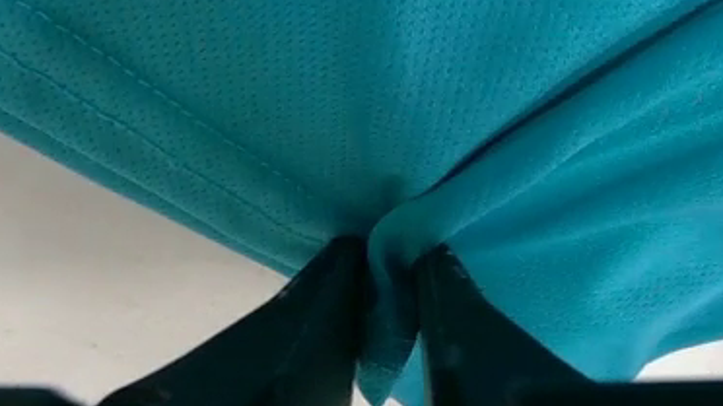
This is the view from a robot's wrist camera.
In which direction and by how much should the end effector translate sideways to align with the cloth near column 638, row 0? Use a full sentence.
Compared with the fingertips, the cloth near column 638, row 0 sits off to the side by 0.038 m right.
